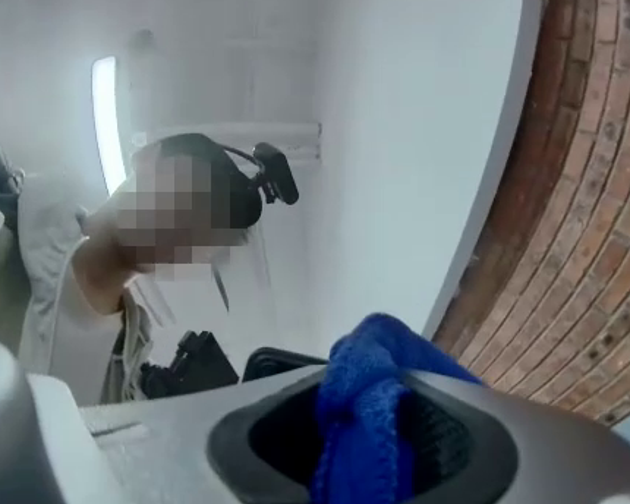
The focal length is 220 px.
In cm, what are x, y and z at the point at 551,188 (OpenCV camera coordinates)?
(57.4, -17.1, 34.8)

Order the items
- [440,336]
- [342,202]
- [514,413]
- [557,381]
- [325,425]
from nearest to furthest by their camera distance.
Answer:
[514,413] → [325,425] → [557,381] → [440,336] → [342,202]

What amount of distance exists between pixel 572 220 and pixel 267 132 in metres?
1.67

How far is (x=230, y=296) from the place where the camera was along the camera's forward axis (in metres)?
2.31

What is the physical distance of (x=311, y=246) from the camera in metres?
2.13

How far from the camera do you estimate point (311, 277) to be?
7.645ft

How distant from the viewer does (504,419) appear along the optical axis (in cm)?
4.2

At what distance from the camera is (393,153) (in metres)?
0.76

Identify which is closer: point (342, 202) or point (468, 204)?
point (468, 204)

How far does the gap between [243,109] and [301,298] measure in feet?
6.36

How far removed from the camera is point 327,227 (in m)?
1.62

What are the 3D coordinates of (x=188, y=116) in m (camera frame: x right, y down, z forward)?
(-0.968, -0.980, 1.461)

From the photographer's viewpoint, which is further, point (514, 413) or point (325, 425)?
point (325, 425)

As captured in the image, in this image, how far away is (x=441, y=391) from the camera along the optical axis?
2.62 inches

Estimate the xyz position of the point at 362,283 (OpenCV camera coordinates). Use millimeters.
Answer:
(259, 175, 1198)

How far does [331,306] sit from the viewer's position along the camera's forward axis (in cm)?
183.4

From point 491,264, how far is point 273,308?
91.13 inches

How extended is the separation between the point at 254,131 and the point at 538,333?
1825mm

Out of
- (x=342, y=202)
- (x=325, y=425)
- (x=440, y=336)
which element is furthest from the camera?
(x=342, y=202)

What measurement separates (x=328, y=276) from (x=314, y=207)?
23.10 inches

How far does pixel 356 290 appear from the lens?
4.229 feet

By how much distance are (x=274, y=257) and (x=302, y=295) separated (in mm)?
609

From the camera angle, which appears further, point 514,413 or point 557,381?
point 557,381
